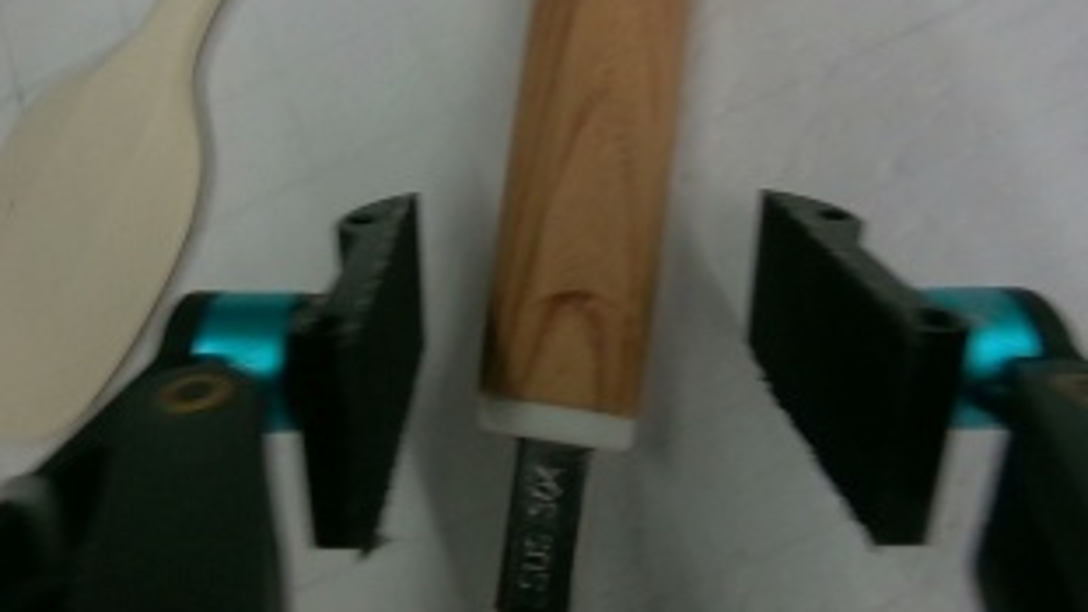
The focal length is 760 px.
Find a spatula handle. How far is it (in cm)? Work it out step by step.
Location: (596, 113)
Edges: (519, 110), (672, 130)
Size in the image = √((672 − 519)² + (130 − 110)²) = 154 px
Real size ≈ 2.1 cm
Distance from the camera = focal length × real size ÷ size in the image = 760 × 2.1 ÷ 154 = 10.4 cm
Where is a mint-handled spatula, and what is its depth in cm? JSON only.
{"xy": [43, 288], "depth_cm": 12.8}
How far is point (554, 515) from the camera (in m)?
0.092
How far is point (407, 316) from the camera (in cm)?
8.7
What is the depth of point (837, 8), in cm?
11.8
